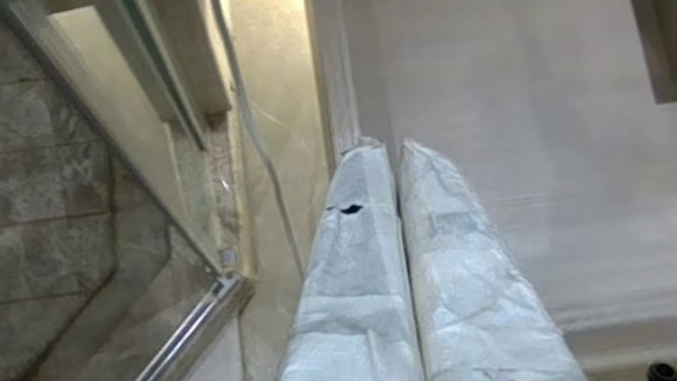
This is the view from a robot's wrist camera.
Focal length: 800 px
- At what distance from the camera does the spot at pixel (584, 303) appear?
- 49.9 centimetres
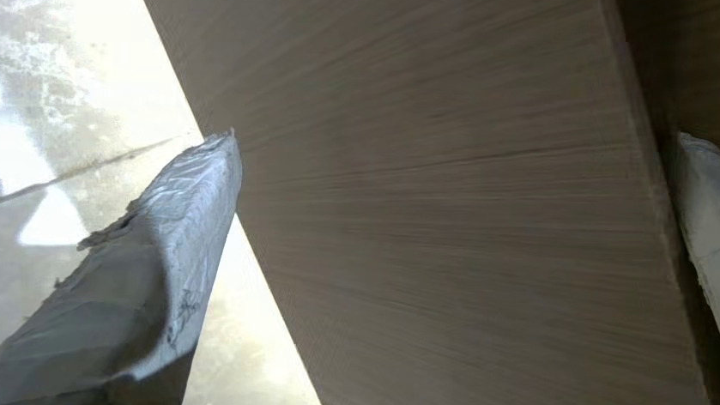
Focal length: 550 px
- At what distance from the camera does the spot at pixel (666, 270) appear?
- 11.3 centimetres
